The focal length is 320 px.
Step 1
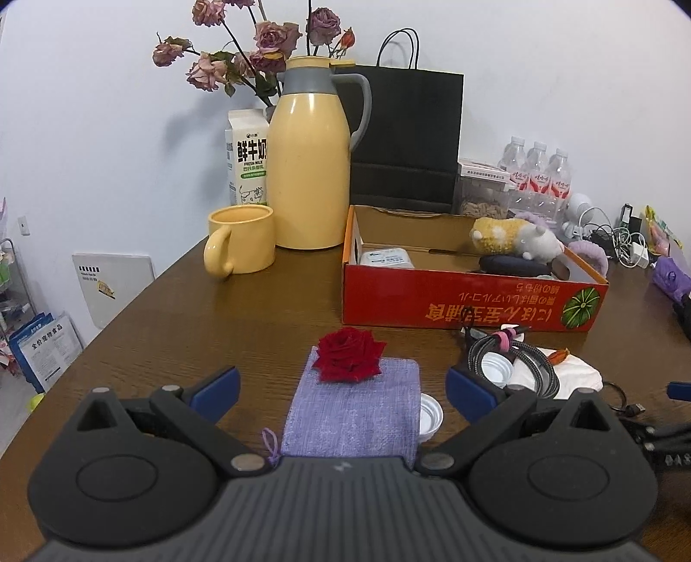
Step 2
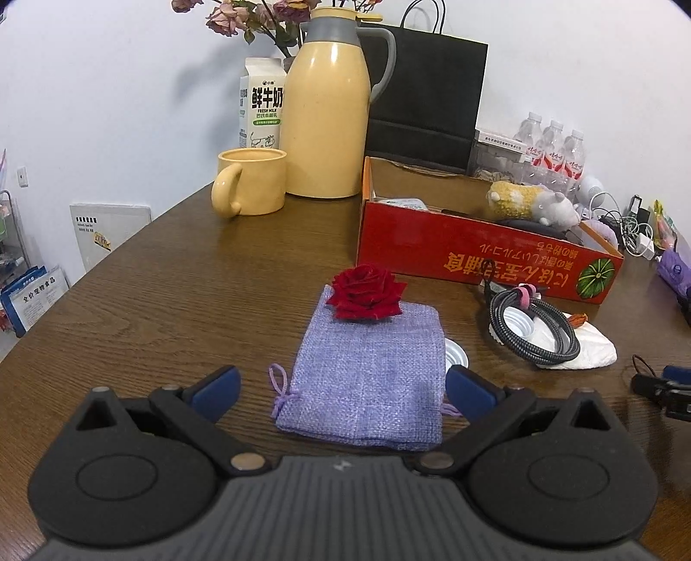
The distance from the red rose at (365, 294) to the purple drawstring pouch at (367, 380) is 3 inches.
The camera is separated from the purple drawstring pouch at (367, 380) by 7 inches.
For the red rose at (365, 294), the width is 2 inches.
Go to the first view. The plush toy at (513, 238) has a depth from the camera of 16 inches.
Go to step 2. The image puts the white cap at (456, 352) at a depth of 8 inches.
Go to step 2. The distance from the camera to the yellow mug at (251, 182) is 15 inches.
